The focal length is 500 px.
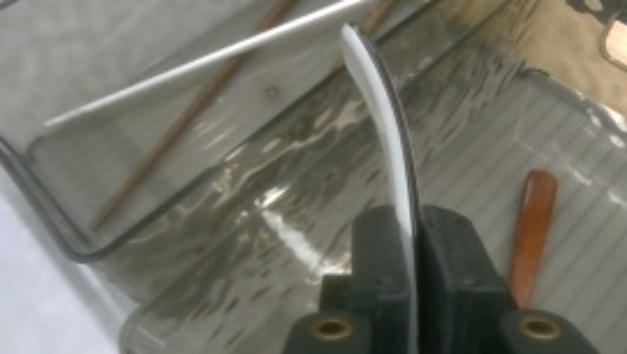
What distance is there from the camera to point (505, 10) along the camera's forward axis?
0.760 ft

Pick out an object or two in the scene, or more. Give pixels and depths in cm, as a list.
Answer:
- white chopstick (232, 47): 31.7 cm
- brown chopstick (170, 137): 29.5 cm
- brown wooden spoon (526, 239): 23.1 cm
- white spoon (382, 109): 10.1 cm

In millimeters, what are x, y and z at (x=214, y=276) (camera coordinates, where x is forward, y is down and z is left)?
(183, 36, 35)

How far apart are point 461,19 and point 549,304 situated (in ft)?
0.476

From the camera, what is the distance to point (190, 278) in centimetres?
17.4

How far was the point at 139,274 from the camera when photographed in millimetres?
196

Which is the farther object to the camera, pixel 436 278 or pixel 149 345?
pixel 149 345

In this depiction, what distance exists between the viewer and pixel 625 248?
0.754 ft

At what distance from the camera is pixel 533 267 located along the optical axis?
0.732 ft

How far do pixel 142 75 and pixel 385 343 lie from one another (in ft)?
0.979

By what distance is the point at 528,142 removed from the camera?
0.270m

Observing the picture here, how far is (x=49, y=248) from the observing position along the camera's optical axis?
0.272 metres

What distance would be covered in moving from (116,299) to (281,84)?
0.500 ft

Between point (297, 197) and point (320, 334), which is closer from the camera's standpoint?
point (320, 334)

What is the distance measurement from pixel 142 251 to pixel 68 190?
0.413 feet

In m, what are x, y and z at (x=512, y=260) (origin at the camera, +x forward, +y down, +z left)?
(0.229, 0.040, -0.095)

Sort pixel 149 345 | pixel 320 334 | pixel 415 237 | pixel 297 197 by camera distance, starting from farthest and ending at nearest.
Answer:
pixel 297 197 → pixel 149 345 → pixel 415 237 → pixel 320 334

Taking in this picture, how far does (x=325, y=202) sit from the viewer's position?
0.701ft
